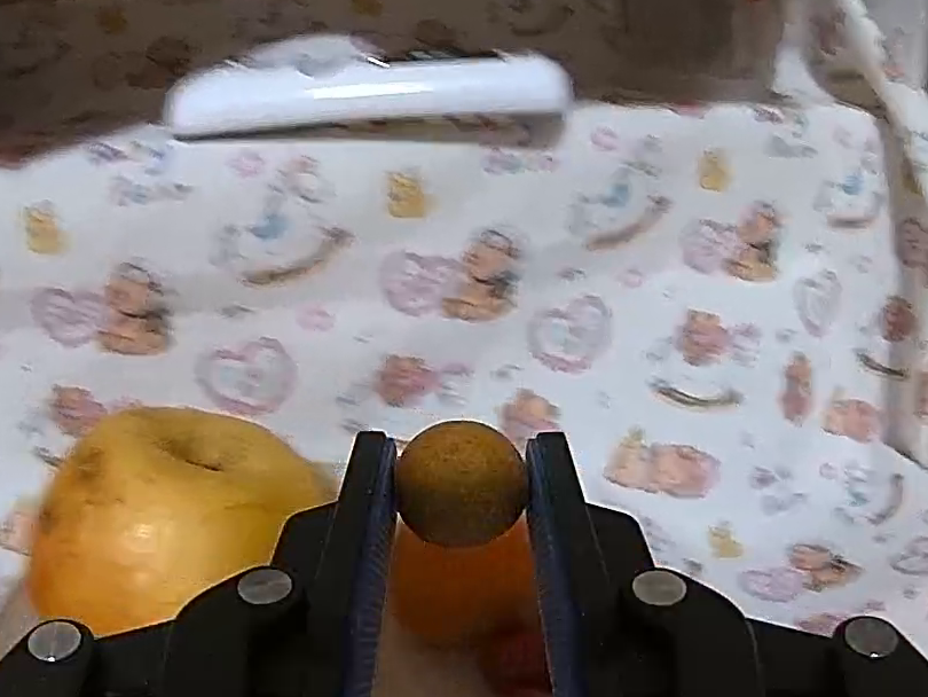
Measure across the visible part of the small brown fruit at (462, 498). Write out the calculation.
Physical size ≈ 2.2 cm
Endpoints: (456, 422), (467, 547)
Size in pixels = sqrt((467 - 456)^2 + (547 - 422)^2) = 125 px
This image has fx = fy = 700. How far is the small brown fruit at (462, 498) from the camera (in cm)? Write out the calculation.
Distance from the camera = focal length * physical size / size in pixels = 700 * 2.2 / 125 = 12.3 cm
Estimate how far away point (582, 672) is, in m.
0.070
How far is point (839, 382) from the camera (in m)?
0.324
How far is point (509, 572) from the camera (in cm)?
18.5
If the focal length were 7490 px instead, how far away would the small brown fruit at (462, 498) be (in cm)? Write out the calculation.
Distance from the camera = focal length * physical size / size in pixels = 7490 * 2.2 / 125 = 131.8 cm
